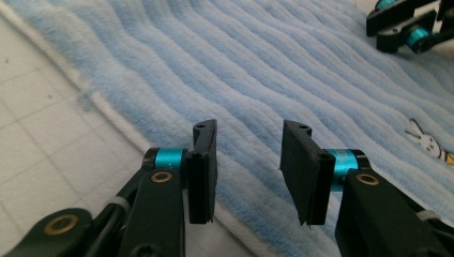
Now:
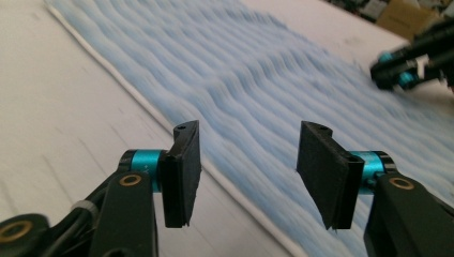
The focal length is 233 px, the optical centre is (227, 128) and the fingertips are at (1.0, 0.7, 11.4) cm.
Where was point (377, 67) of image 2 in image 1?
[374, 16]
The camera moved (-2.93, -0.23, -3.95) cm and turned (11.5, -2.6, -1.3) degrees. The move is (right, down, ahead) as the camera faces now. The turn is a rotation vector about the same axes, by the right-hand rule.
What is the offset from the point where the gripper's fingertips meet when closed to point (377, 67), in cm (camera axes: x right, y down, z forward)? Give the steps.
Same point in image 1: (374, 16)
Lens distortion: small
With the camera's turn undone = (374, 16) rotated by (-11.5, 2.6, 1.3) degrees = (380, 70)
Shift in x = 380 - 377 = 3 px, too small to triangulate
Estimated depth ≈ 27.5 cm
Right of the camera ≈ 17.9 cm
Down from the camera ≈ -7.2 cm
Offset = (right, down, depth) - fingertips = (17.9, -7.2, 27.5) - (1.0, 0.7, 11.4) = (16.9, -7.9, 16.1) cm
Between the fingers? no
